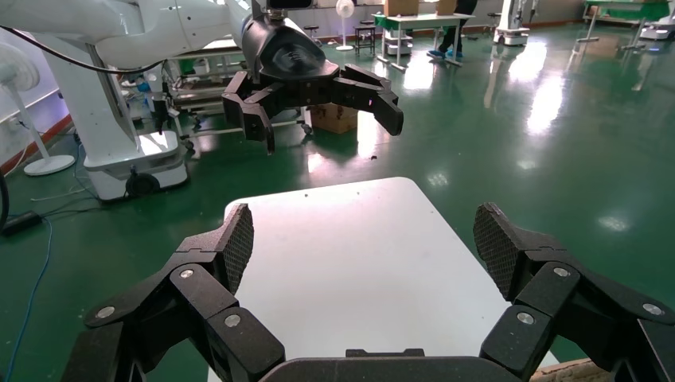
3D dist point (x=96, y=159) to point (x=396, y=180) (cm) ... 181
3D dist point (x=579, y=112) to point (x=451, y=84) (cm) ... 150
point (x=451, y=84) distance to camera (cm) ... 440
estimated 3D distance, point (x=371, y=293) to point (x=509, y=17) (cm) ... 762
